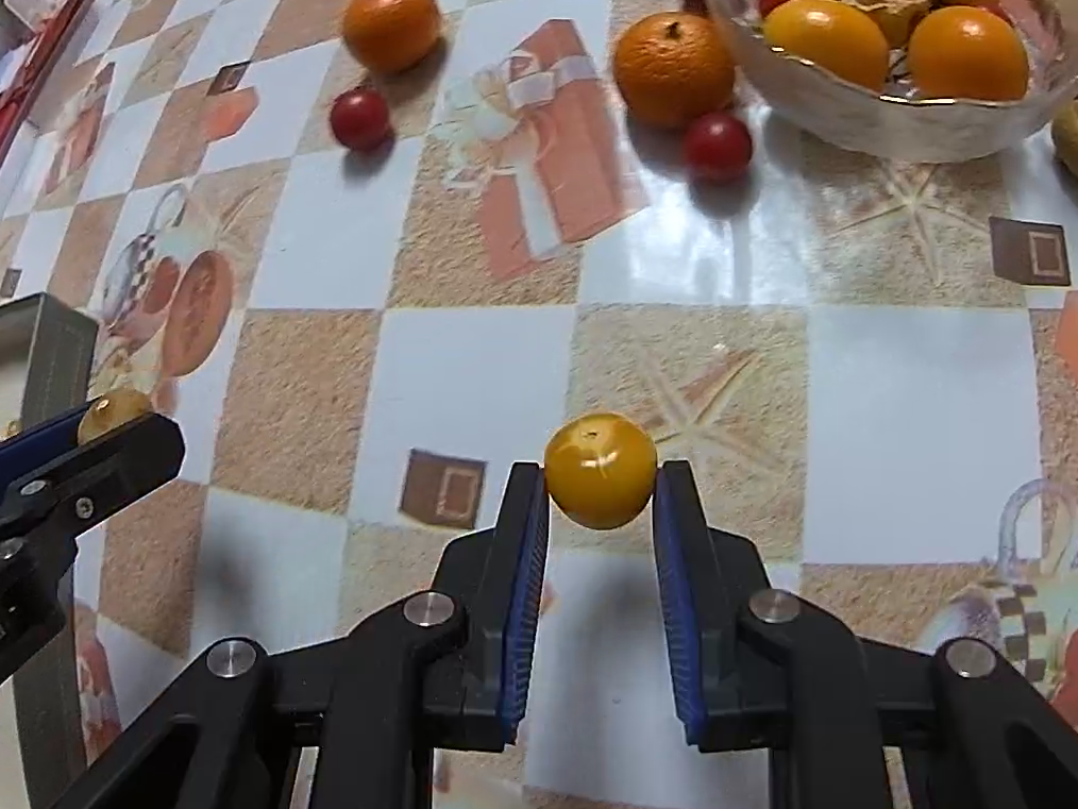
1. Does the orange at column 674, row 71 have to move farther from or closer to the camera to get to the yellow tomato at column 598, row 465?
closer
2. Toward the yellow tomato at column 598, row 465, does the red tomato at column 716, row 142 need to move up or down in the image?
down
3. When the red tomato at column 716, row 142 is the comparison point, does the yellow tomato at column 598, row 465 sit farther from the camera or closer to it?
closer
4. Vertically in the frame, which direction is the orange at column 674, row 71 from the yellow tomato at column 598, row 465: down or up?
up
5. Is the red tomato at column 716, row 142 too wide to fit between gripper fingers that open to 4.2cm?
no
